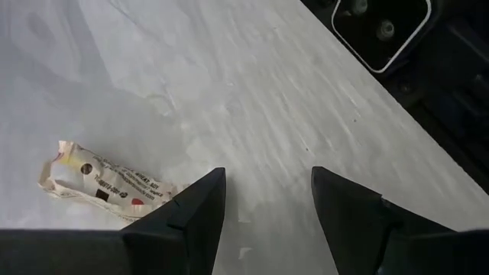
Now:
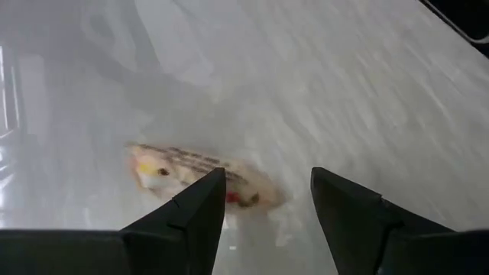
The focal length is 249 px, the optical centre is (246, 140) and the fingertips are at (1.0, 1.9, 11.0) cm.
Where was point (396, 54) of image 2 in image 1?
[309, 78]
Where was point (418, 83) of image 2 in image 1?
[327, 107]
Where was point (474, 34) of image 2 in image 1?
[372, 66]
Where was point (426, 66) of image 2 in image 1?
[335, 92]
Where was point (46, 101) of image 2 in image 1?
out of view
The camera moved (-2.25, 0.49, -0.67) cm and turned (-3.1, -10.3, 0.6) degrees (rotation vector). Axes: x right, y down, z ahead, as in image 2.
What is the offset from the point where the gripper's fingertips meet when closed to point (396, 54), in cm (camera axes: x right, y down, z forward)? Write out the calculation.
In image 1: (309, 78)
Lens distortion: small
Corrected for the turn = (309, 78) rotated by (3.1, 10.3, -0.6) degrees = (360, 58)
Disparity in x = 360 - 396 = -36 px
Pixels from centre = 360 - 246 = 114 px
Depth = (focal length * move right - pixels from centre * move ahead) / disparity = (249 * (-2.25) - 114 * (-0.67)) / (-36) = (-560.25 - (-76.38)) / (-36) = -483.87 / (-36) = 13.4 cm
Right of the camera = (x - centre x) * depth / focal length = (396 - 246) * 13.4 / 249 = 8.1 cm
Down from the camera = (y - centre y) * depth / focal length = (54 - 140) * 13.4 / 249 = -4.6 cm
Offset = (right, down, depth) - fingertips = (8.1, -4.6, 13.4) - (1.0, 1.9, 11.0) = (7.1, -6.5, 2.4) cm
Between the fingers? no
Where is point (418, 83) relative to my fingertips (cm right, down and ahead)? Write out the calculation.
In image 1: (327, 107)
Lens distortion: small
Corrected for the turn = (327, 107) rotated by (3.1, 10.3, -0.6) degrees = (381, 89)
Disparity in x = 381 - 418 = -37 px
Pixels from centre = 381 - 246 = 135 px
Depth = (focal length * move right - pixels from centre * move ahead) / disparity = (249 * (-2.25) - 135 * (-0.67)) / (-37) = (-560.25 - (-90.45)) / (-37) = -469.8 / (-37) = 12.7 cm
Right of the camera = (x - centre x) * depth / focal length = (418 - 246) * 12.7 / 249 = 8.8 cm
Down from the camera = (y - centre y) * depth / focal length = (83 - 140) * 12.7 / 249 = -2.9 cm
Offset = (right, down, depth) - fingertips = (8.8, -2.9, 12.7) - (1.0, 1.9, 11.0) = (7.8, -4.8, 1.7) cm
Between the fingers? no
